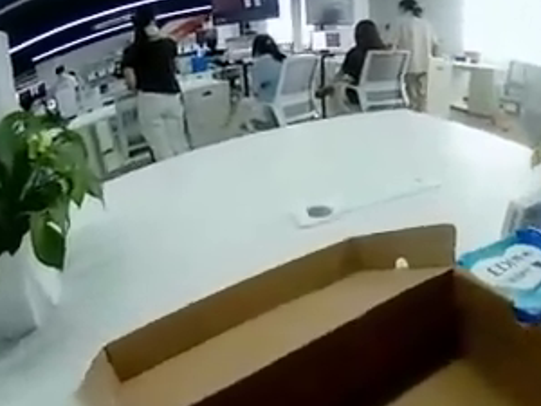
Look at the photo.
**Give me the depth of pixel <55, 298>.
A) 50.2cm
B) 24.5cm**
A)

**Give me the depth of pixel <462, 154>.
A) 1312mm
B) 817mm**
B)

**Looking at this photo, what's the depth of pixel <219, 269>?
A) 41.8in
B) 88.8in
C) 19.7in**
C)

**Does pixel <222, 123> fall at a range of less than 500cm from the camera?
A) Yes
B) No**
A)

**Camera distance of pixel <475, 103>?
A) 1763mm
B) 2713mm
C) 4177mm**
C)

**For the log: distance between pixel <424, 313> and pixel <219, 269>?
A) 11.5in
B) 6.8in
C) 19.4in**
A)

